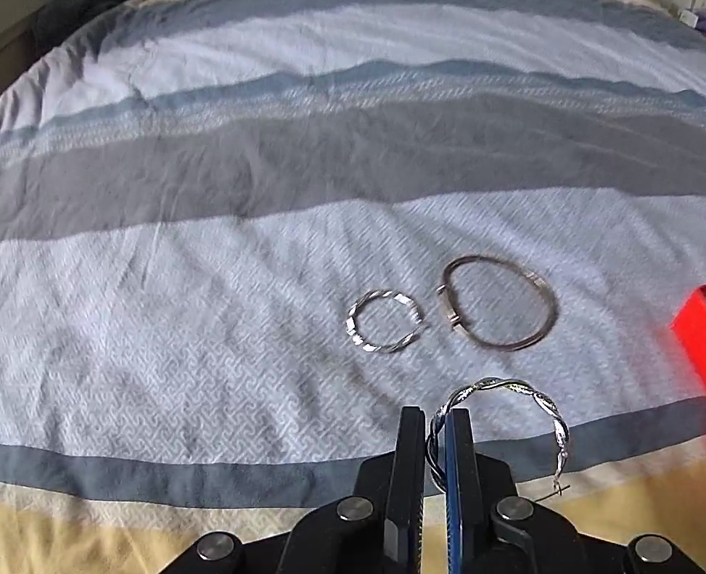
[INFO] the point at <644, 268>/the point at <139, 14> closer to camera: the point at <644, 268>
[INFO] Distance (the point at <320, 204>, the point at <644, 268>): 23 centimetres
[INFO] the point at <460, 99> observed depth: 41 centimetres
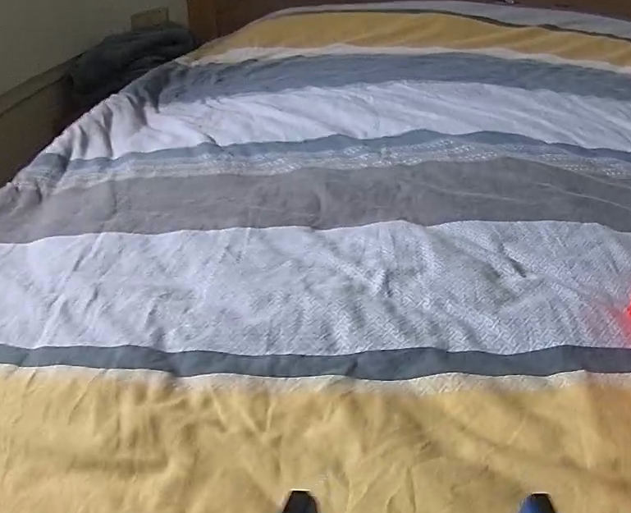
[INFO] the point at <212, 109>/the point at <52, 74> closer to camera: the point at <212, 109>
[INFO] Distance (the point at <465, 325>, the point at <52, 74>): 184 centimetres
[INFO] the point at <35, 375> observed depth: 36 centimetres
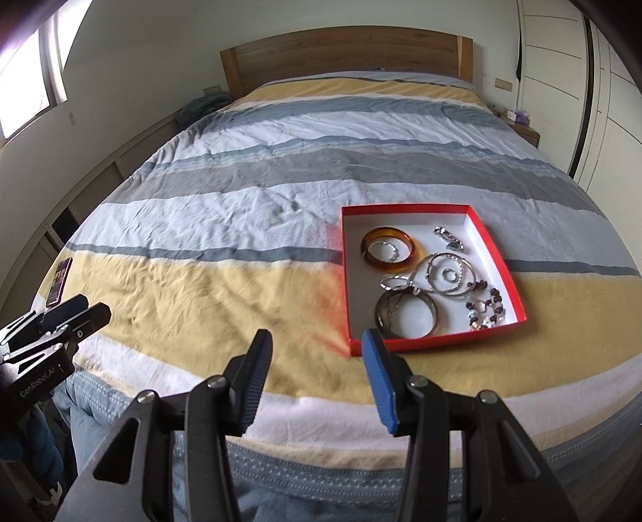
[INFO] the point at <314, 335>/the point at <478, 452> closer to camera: the point at <478, 452>
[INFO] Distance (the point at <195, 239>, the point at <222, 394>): 39 centimetres
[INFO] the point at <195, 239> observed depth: 40 centimetres
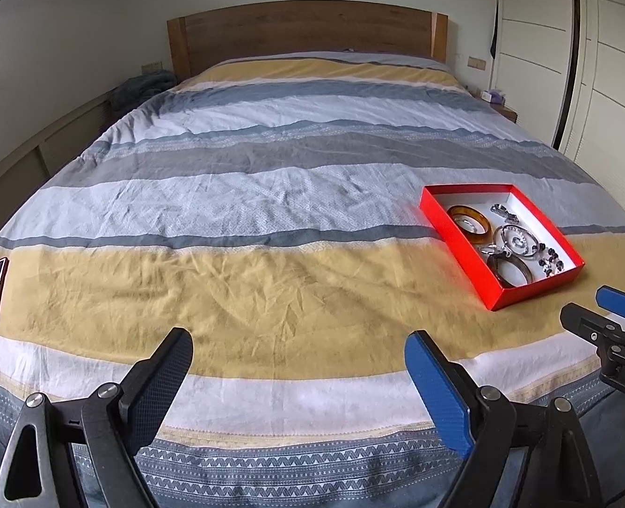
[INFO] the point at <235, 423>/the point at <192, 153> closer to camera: the point at <235, 423>
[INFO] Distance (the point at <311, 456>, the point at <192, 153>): 61 centimetres
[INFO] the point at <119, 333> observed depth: 25 centimetres
